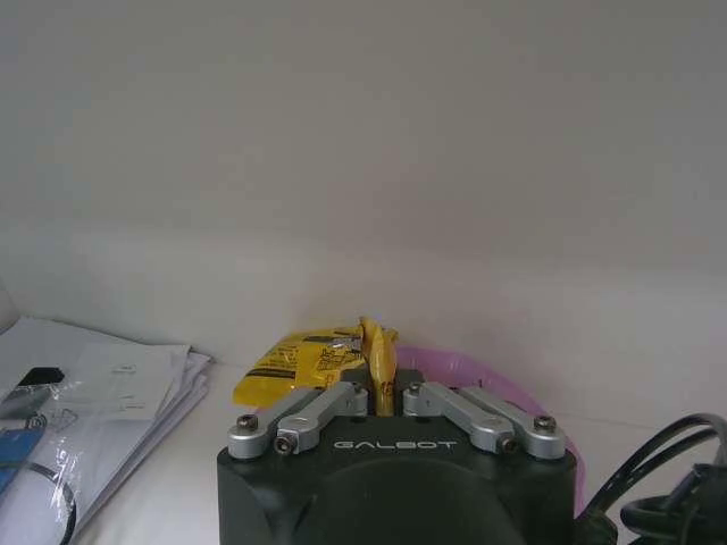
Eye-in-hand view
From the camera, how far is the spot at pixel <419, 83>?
about 281 mm
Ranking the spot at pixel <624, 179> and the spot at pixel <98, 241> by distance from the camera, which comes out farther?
the spot at pixel <98, 241>
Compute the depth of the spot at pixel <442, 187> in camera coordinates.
about 312 mm
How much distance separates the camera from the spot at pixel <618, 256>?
about 307 mm
